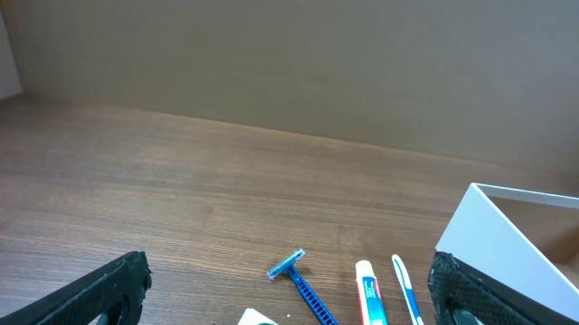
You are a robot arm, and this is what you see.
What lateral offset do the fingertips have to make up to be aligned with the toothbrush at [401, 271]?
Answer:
right by 12.0 centimeters
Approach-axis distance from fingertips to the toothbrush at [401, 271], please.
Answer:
~16.2 centimeters
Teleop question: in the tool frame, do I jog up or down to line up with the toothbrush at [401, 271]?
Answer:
down
